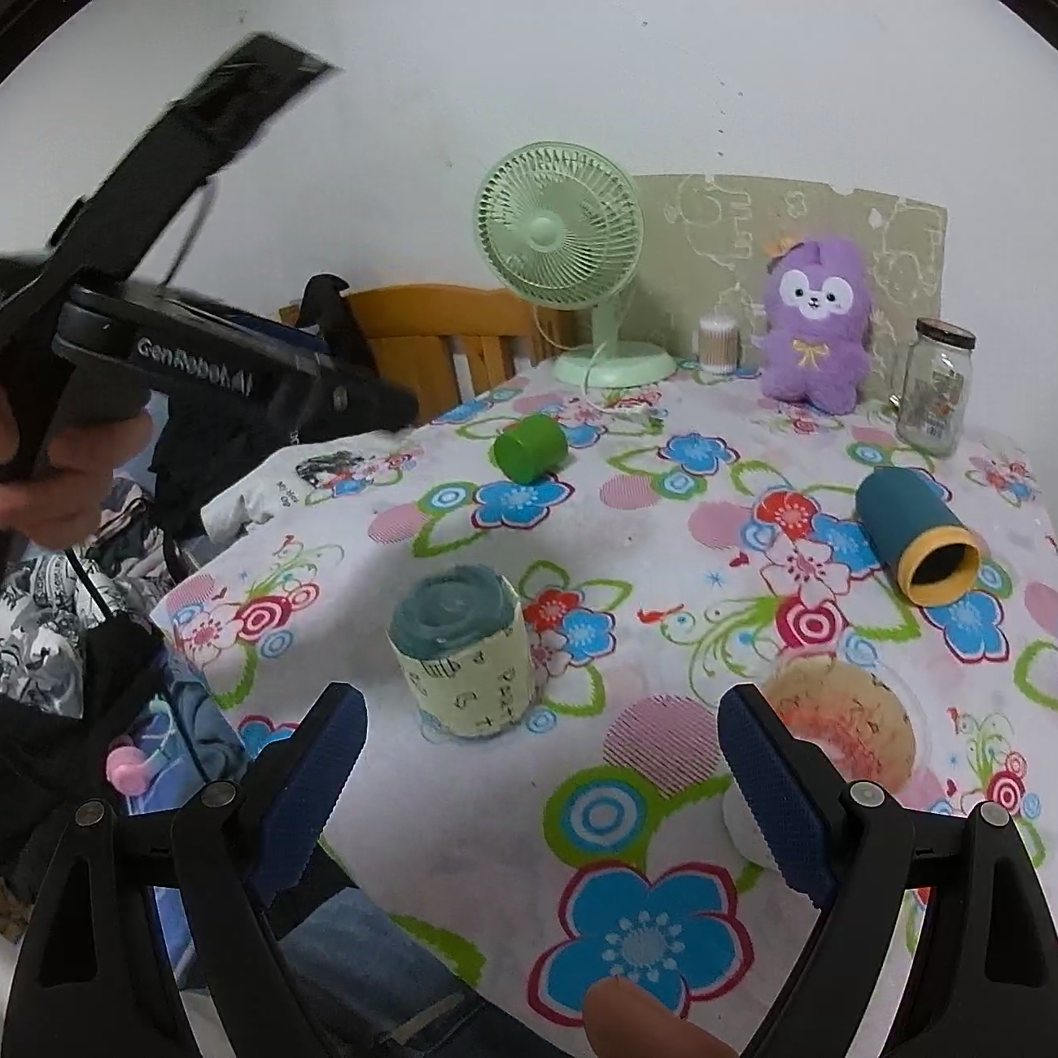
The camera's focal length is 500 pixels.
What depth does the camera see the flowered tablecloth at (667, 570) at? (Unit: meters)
0.337 m, roughly.
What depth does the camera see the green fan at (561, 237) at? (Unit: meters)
0.482 m, roughly.
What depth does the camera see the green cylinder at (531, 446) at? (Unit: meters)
0.423 m, roughly.
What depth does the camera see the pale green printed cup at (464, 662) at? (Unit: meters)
0.212 m, roughly.
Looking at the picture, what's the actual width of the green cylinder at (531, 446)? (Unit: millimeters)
roughly 69 mm
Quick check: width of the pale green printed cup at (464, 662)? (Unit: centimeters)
6.1 cm or so.
